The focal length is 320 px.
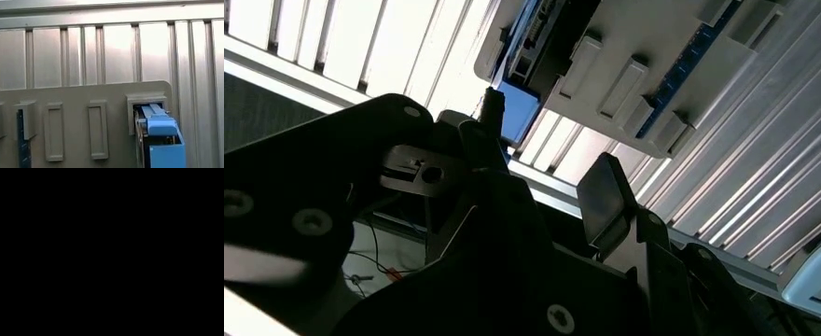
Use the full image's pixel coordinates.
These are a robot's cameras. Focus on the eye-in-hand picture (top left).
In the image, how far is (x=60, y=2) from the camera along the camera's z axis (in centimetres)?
33.6

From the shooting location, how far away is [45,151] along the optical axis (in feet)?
1.107

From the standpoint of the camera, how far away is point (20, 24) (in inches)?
13.41

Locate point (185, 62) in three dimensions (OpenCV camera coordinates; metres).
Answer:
(0.080, -0.024, 0.341)

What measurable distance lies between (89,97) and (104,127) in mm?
34

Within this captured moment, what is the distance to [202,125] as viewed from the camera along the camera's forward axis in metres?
0.346

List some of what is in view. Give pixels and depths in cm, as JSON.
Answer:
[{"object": "disk", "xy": [162, 158], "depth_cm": 19.0}, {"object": "holder", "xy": [58, 133], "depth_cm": 33.7}]

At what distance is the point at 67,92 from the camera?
33.8 cm

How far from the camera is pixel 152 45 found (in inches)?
13.41

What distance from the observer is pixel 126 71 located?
342 millimetres

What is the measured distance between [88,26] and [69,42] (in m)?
0.026

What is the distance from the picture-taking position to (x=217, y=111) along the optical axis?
1.127 feet

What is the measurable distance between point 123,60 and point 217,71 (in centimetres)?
10.2

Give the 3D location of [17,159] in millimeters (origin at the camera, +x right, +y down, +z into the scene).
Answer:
(-101, 80, 348)

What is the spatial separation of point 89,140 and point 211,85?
0.143 m
